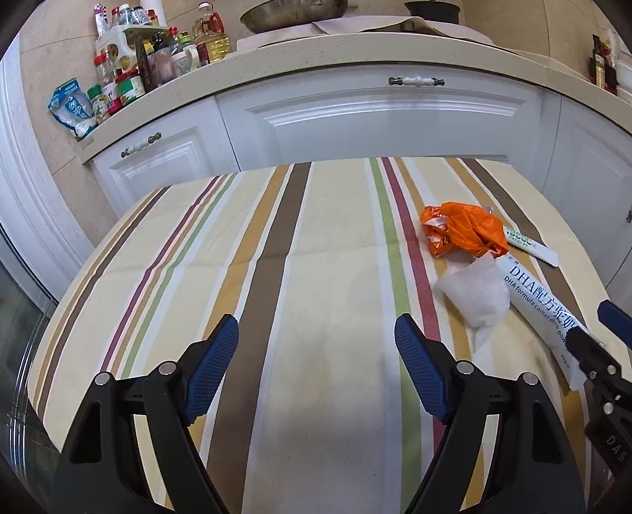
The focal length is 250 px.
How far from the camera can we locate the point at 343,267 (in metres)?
0.221

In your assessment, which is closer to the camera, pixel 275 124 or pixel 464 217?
pixel 464 217

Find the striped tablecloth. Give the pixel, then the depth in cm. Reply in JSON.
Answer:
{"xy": [317, 251], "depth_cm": 24.1}

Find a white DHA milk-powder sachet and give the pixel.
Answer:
[540, 311]

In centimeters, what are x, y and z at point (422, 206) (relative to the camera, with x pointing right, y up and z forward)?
(12.4, 5.9, 26.7)

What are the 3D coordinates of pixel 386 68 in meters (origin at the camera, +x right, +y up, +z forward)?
(0.132, 0.352, 0.354)

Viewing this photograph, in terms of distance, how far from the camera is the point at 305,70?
0.361 m

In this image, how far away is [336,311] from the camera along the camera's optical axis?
0.191 m

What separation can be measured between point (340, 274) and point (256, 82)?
15.63 inches

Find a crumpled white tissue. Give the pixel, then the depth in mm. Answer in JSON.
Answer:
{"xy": [476, 294], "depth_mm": 138}

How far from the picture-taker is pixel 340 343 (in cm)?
17.1

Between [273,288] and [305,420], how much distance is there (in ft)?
0.386

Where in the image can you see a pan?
(292, 11)

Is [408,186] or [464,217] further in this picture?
[408,186]

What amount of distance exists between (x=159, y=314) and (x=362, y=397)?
0.680 feet

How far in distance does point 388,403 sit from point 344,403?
0.028m

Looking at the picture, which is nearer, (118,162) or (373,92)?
(373,92)

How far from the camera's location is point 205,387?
0.074m

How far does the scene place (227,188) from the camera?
38.5 cm

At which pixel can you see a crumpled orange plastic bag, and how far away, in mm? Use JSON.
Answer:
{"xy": [462, 231], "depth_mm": 174}

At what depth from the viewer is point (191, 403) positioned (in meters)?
0.062

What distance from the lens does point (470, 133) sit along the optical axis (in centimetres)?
44.6
